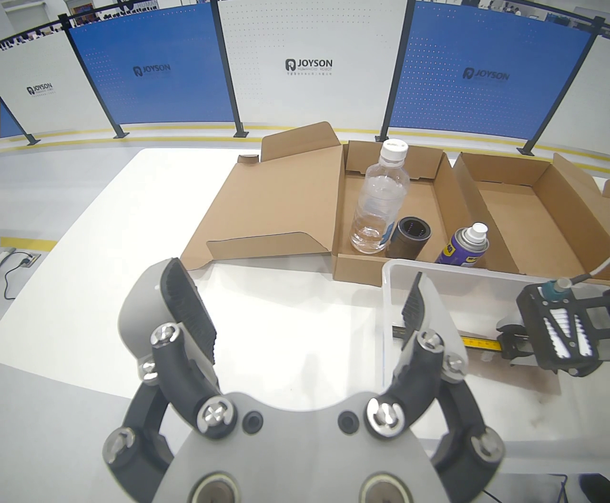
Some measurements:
The distance from the camera to pixel (244, 292) is 0.364m.
The camera is separated from pixel (240, 95) by 2.161m.
Between pixel (244, 292) and pixel (492, 286), the distance is 0.345m.
The estimated depth of pixel (155, 113) from the camera is 2.394m.
Of pixel (492, 286) and pixel (171, 242), the shallower in depth is pixel (492, 286).
The estimated depth of pixel (246, 376) from the camera is 0.291m.
From pixel (155, 113) to pixel (216, 38) it is 1.087m.
